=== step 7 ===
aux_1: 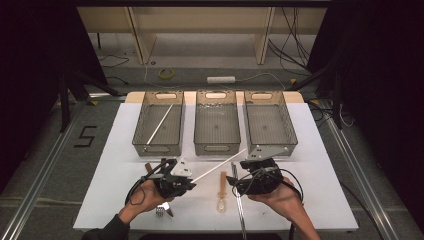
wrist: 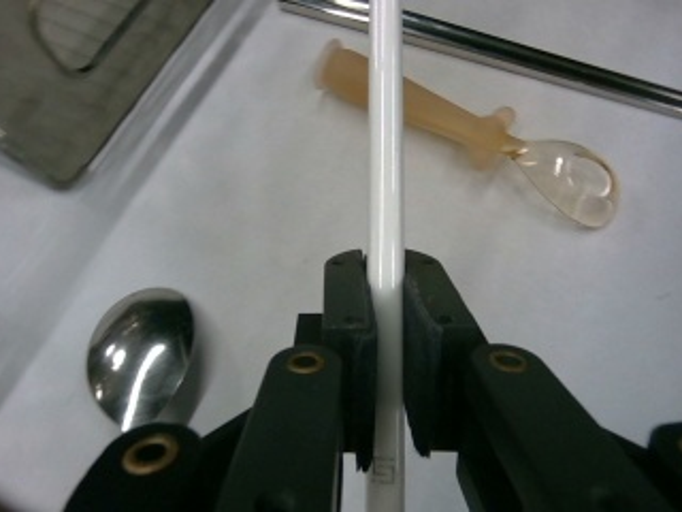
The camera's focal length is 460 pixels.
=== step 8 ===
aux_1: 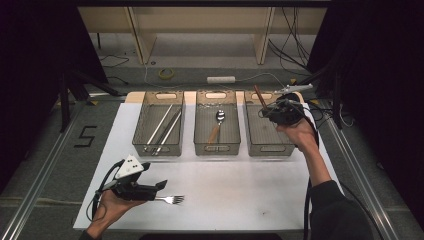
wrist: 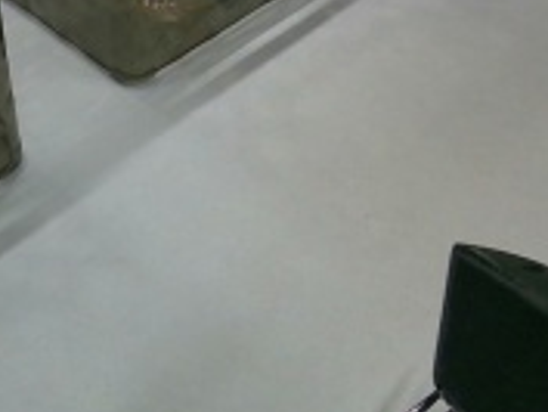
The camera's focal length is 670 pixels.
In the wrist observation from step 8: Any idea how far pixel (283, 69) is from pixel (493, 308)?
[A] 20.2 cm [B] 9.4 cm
[A] 20.2 cm

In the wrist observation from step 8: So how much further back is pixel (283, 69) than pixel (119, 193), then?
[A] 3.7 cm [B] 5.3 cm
[B] 5.3 cm

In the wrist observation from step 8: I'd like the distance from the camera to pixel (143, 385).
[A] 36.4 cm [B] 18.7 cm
[B] 18.7 cm

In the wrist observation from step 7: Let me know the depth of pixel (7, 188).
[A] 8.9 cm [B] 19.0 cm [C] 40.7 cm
[B] 19.0 cm

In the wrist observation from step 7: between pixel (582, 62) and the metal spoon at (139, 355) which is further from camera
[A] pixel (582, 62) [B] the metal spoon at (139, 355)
[A] pixel (582, 62)

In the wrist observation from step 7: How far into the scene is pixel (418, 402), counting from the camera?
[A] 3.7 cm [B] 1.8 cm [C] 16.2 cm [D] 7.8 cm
[D] 7.8 cm

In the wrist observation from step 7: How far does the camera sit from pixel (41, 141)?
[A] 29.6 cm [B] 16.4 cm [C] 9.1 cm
[B] 16.4 cm

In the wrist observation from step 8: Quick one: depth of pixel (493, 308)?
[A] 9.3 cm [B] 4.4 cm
[A] 9.3 cm

